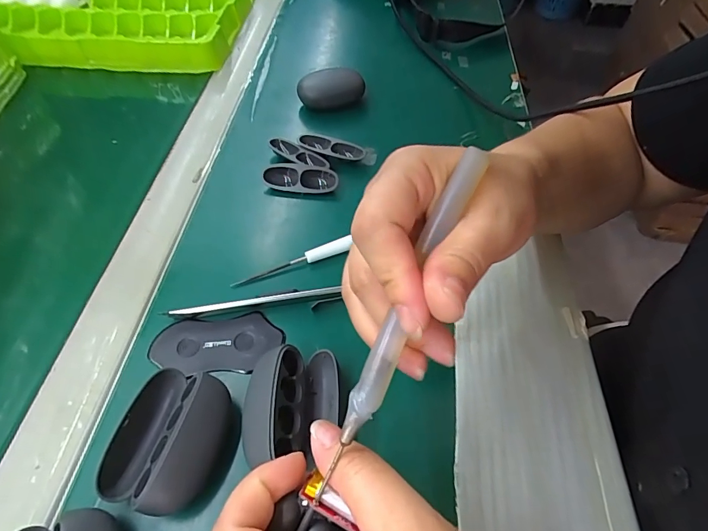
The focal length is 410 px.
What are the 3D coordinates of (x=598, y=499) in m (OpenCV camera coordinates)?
(0.130, 0.125, 0.219)

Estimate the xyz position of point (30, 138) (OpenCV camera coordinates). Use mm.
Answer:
(-347, -136, 443)

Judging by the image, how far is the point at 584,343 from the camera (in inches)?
10.87

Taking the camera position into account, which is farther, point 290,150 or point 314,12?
point 314,12

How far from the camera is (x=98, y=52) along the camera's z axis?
436 mm

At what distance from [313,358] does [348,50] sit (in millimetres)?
386

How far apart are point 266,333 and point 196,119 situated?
9.85 inches

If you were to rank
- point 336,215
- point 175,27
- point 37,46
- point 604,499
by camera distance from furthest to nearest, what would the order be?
point 175,27, point 37,46, point 336,215, point 604,499

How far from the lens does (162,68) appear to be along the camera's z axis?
44.5cm

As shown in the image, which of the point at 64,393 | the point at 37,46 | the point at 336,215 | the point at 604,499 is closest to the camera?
the point at 604,499

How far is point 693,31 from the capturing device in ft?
4.178

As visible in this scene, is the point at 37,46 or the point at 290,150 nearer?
the point at 290,150

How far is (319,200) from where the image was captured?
352 mm

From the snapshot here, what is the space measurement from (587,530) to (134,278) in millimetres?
314

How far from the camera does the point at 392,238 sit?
0.489ft

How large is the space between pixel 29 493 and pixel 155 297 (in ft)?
0.407

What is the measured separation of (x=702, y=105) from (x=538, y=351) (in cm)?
18.8

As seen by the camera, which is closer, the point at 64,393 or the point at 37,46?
the point at 64,393

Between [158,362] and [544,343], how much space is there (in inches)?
9.83

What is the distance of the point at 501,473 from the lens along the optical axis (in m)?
0.225

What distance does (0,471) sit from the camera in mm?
221

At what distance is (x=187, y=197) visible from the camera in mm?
342

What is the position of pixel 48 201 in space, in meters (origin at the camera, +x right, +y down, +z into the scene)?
(-0.321, -0.068, 0.433)
